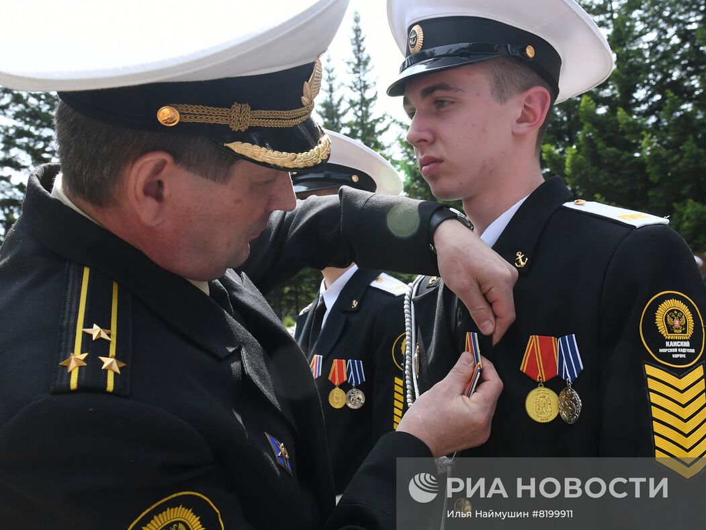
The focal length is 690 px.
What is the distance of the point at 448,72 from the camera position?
6.93ft

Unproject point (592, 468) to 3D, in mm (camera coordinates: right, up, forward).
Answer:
(631, -535, 1767)

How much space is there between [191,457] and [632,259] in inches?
45.7

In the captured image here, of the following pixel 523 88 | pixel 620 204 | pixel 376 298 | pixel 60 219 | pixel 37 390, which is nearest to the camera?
pixel 37 390

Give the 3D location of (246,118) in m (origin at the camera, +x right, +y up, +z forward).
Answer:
(-0.21, 0.30, 1.41)

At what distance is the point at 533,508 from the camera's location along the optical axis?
189cm

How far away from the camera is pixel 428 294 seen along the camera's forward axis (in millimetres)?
2525

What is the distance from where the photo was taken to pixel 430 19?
2.20 metres

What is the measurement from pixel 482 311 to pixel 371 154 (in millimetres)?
2827

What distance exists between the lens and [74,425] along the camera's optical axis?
117 cm

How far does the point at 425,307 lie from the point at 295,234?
0.59 metres

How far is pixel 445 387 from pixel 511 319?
0.28m

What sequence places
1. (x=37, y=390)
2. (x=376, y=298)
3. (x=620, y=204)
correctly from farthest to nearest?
1. (x=620, y=204)
2. (x=376, y=298)
3. (x=37, y=390)

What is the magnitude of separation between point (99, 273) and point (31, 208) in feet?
0.70

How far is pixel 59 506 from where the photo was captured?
3.76 feet

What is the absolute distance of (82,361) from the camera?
4.05 feet

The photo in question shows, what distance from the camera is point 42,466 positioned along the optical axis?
116 centimetres

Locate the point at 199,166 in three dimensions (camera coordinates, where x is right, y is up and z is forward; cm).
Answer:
(-30, 19, 138)

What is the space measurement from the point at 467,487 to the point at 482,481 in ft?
0.18

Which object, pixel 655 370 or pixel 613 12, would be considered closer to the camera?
pixel 655 370

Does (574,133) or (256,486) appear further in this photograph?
(574,133)

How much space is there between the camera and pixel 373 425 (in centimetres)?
356

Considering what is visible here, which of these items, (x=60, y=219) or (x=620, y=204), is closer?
(x=60, y=219)
